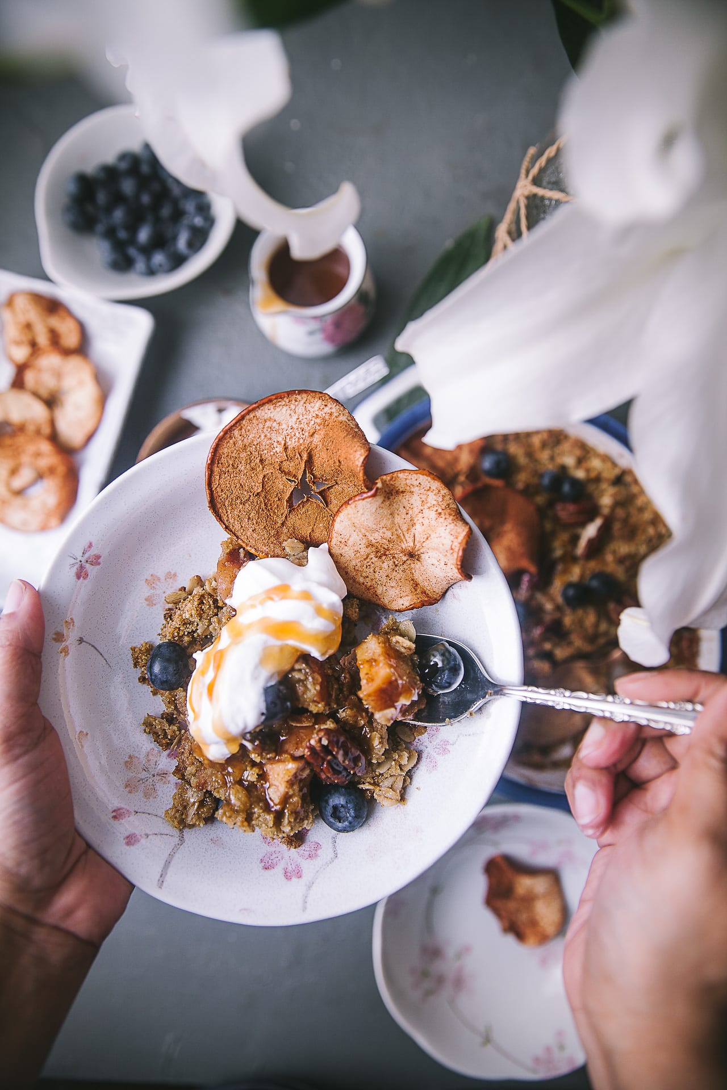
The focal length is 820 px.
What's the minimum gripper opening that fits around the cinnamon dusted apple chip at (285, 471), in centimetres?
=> 6.7 cm.
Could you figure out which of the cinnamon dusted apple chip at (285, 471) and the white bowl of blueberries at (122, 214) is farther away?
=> The white bowl of blueberries.
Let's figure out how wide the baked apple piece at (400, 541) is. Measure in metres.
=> 0.055 m.
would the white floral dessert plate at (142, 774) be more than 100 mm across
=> Yes.
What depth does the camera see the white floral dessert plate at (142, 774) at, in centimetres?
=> 33.2 cm.
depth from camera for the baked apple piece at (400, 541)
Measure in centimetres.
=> 32.3 cm.
